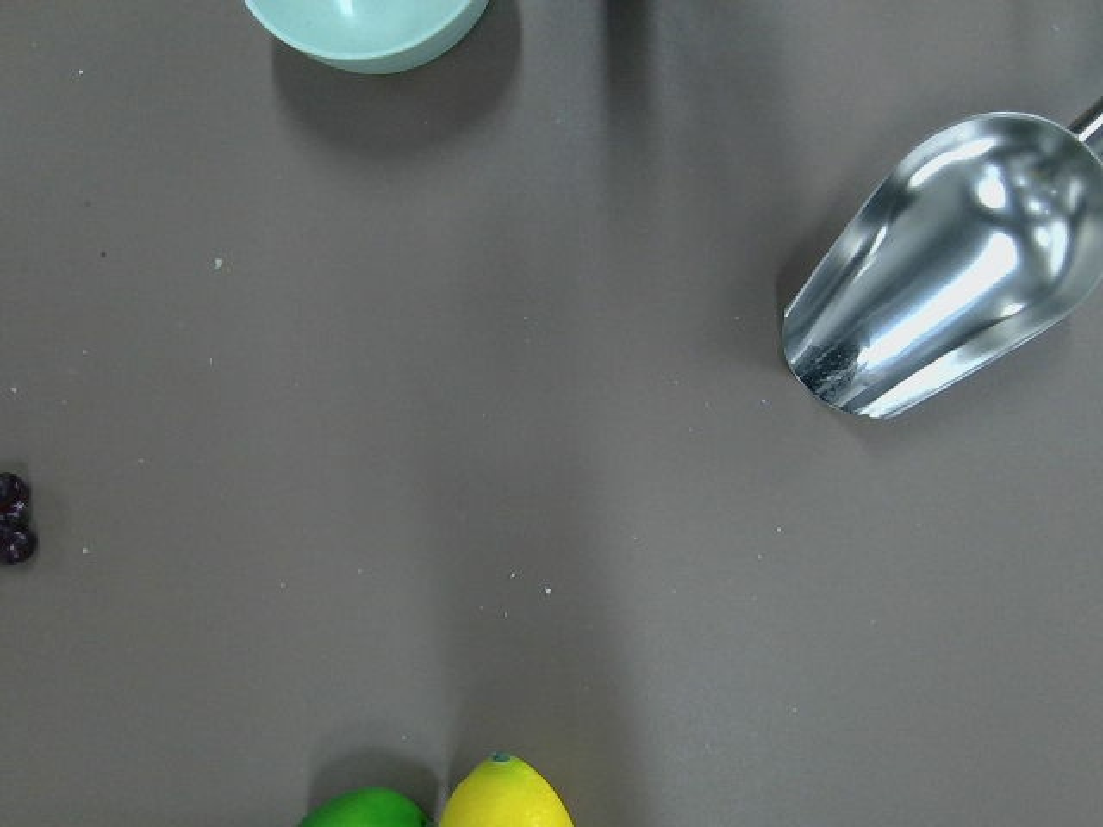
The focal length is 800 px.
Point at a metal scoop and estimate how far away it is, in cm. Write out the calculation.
Position in the image: (974, 248)
Edges: (903, 159), (1012, 349)
Size in the image = √((1012 − 903)² + (349 − 159)²) = 219 px
Physical size ≈ 9.9 cm
Depth = focal length × physical size ÷ size in the image = 800 × 9.9 ÷ 219 = 36.2 cm
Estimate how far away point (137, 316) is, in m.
0.436
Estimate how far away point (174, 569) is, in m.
0.429
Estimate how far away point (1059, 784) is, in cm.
37.2
